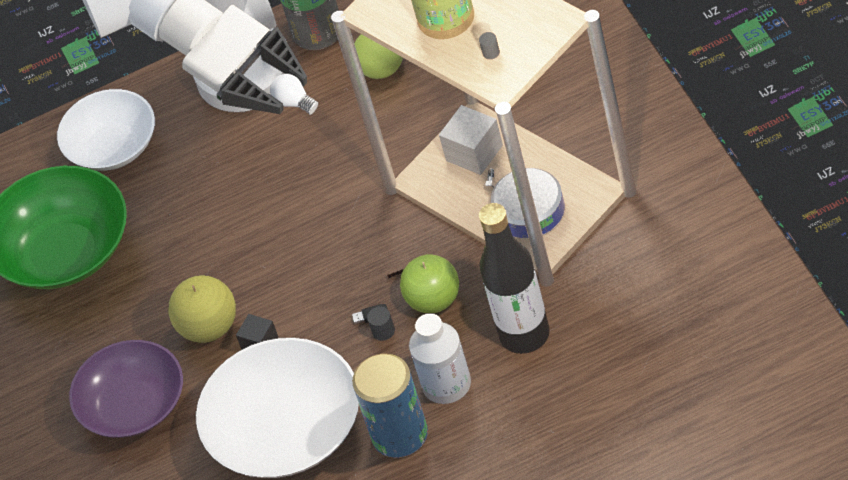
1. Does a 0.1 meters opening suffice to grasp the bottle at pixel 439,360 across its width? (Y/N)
Y
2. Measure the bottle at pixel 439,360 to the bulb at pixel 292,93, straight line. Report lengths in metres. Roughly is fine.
roughly 0.4 meters
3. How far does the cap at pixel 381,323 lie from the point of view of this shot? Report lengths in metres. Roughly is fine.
Around 3.9 meters.
